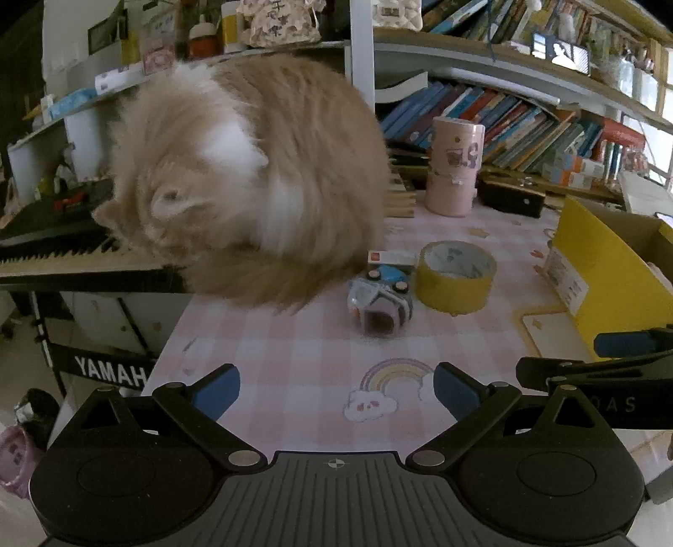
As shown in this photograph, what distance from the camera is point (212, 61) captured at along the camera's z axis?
0.499 m

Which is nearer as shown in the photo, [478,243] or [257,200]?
[257,200]

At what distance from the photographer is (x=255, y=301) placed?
33.3 cm

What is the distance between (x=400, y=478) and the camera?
5.4 centimetres

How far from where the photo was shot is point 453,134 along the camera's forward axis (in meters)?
0.423

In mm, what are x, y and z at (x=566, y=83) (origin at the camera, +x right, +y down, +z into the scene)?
(580, -527, 509)

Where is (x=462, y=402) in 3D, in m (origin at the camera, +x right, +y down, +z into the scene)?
(0.046, 0.042, 0.107)

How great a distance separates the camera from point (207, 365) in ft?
0.874

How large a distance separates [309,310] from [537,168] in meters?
0.691

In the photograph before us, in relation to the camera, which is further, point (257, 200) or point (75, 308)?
point (75, 308)

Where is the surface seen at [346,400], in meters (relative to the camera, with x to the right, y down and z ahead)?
(0.006, 0.087, 0.238)

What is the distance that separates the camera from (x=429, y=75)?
0.559 metres

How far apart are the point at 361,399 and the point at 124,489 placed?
0.211m

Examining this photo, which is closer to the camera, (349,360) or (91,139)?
(349,360)

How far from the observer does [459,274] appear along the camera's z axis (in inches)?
14.03

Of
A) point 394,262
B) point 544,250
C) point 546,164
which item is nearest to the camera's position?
point 394,262

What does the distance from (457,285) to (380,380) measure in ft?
0.399

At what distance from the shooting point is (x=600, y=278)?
0.244 m

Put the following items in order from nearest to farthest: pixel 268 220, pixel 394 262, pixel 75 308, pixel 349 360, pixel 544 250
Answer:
pixel 349 360 < pixel 268 220 < pixel 394 262 < pixel 544 250 < pixel 75 308

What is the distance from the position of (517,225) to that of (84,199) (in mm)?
963

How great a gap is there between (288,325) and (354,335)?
0.216 feet

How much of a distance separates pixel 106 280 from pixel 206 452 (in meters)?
0.471

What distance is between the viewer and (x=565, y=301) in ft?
1.018
